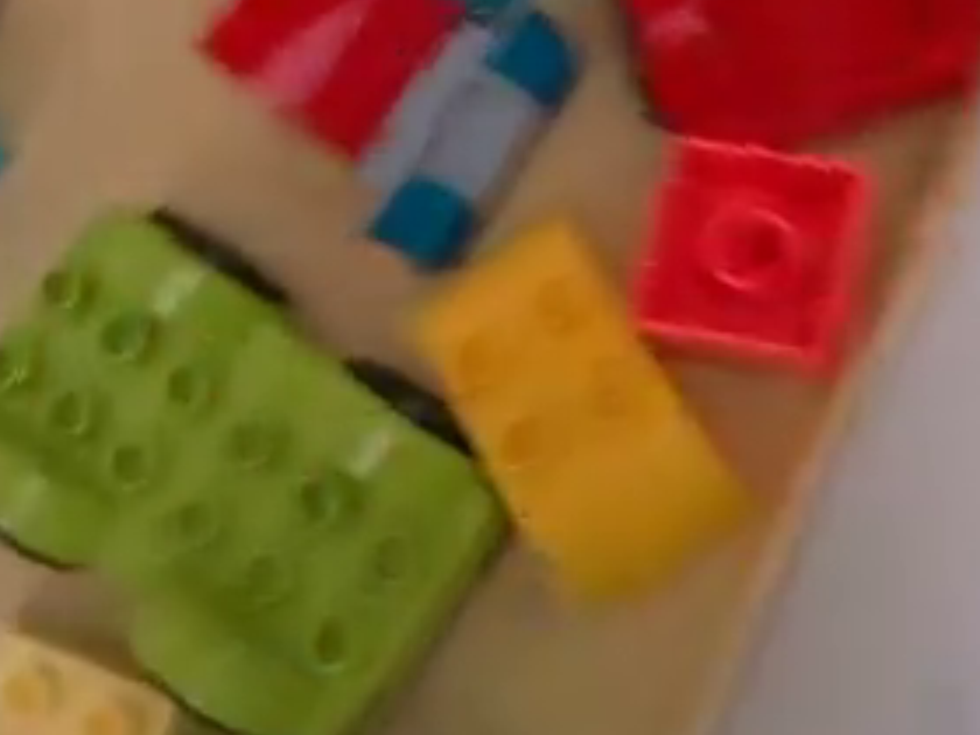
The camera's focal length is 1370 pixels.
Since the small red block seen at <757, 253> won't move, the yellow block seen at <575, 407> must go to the right in the image to meet it.
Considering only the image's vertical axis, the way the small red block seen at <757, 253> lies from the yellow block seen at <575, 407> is up.
